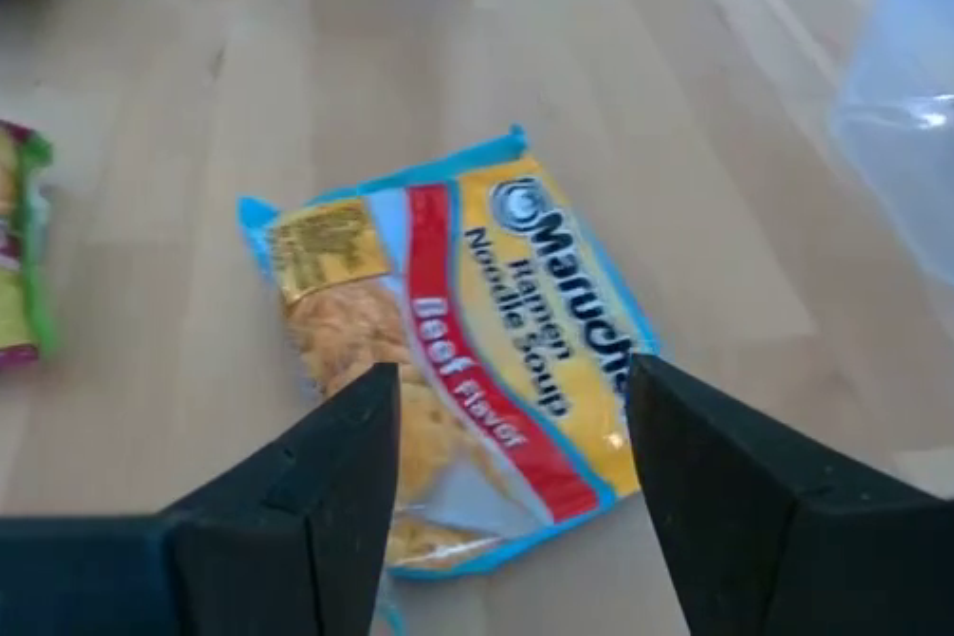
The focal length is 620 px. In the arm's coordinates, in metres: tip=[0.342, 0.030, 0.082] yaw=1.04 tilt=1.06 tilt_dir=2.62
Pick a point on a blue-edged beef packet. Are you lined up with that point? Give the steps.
Blue-edged beef packet: at (446, 350)
Spot straight below the gripper: (491, 522)
Error right in the picture ≈ -0.012 m
Error up in the picture ≈ 0.046 m
Picture right, in the arm's axes = (cos(yaw), sin(yaw)) = (cos(1.04), sin(1.04)) = (0.506, 0.862)
Picture up, in the arm's axes = (-sin(yaw), cos(yaw)) = (-0.862, 0.506)
Move = error right × picture right + error up × picture up = -0.012 × (0.506, 0.862) + 0.046 × (-0.862, 0.506) = (-0.046, 0.013) m
Goal = tip + move = (0.342, 0.030) + (-0.046, 0.013) = (0.296, 0.043) m
Length of the move = √((-0.046)² + 0.013²) = 0.048 m
Lined up (within 0.02 m)? 0.048 ≥ 0.02, so no
